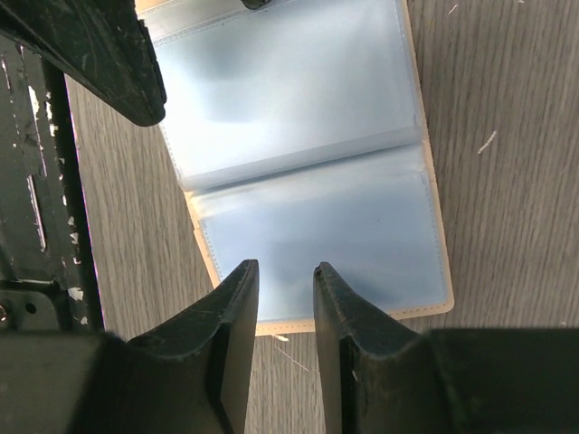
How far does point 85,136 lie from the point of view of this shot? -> 0.18 m
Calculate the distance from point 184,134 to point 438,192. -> 0.10 m
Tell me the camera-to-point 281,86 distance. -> 0.14 m
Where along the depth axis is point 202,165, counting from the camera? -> 0.16 m
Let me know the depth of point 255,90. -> 0.15 m
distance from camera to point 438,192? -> 0.15 m
